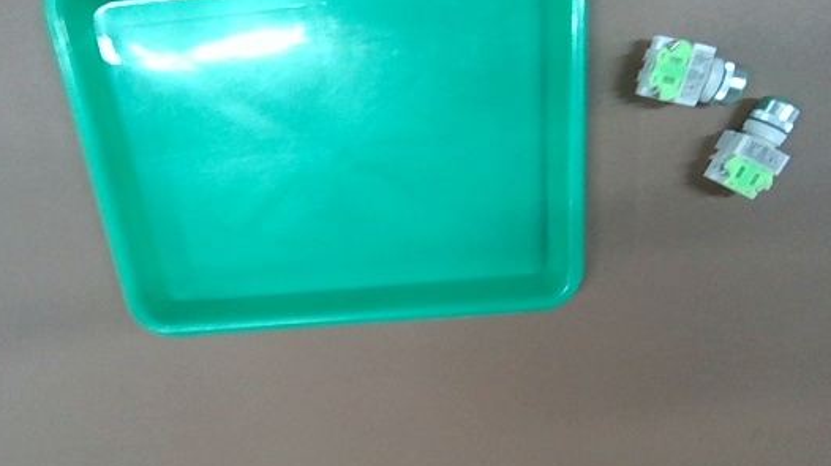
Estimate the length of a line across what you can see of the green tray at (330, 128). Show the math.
Real size ~ 33.5 cm
Edges: (86, 153), (583, 108)
Apparent size = sqrt((583 - 86)**2 + (153 - 108)**2) = 499 px
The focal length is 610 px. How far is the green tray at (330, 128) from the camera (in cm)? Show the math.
Distance from the camera = focal length * real size / apparent size = 610 * 33.5 / 499 = 41.0 cm
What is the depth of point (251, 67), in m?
0.411
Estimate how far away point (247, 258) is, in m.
0.464
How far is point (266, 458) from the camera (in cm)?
53.4
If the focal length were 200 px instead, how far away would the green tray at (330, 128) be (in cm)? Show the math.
Distance from the camera = focal length * real size / apparent size = 200 * 33.5 / 499 = 13.4 cm
